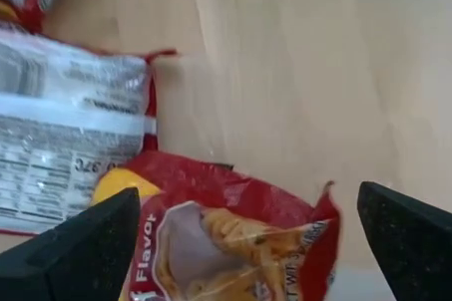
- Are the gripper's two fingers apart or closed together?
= The two fingers of the gripper are apart.
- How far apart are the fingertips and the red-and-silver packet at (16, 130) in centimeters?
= 11.8
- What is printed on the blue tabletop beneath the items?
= The tabletop is light beige, with no visible print.
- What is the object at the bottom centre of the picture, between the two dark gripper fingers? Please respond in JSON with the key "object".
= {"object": "snack packet"}
